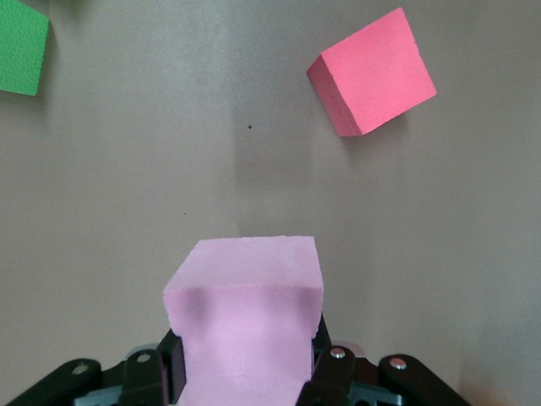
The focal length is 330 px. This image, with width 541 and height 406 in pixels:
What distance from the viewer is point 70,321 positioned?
298 millimetres

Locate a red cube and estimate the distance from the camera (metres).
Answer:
(372,73), 0.214 metres

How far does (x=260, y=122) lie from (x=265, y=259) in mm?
158

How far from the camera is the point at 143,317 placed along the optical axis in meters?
0.302

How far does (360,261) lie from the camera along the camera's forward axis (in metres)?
0.304

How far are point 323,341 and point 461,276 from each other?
251 millimetres

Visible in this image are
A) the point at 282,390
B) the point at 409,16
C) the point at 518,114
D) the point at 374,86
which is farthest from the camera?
the point at 518,114

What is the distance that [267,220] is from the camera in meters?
0.291

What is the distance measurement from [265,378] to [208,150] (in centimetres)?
19.3

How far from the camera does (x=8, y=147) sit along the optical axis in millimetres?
265

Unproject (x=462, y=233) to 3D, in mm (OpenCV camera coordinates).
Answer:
(179, 27, 305)

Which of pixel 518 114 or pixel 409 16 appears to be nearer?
pixel 409 16

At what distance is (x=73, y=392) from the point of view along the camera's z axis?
9.5 cm

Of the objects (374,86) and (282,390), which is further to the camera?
(374,86)

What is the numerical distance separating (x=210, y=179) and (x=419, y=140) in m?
0.185

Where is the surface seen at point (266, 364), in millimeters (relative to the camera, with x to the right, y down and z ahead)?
(-2, 63, 127)

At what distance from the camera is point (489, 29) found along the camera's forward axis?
0.269 metres

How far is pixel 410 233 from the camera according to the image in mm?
302
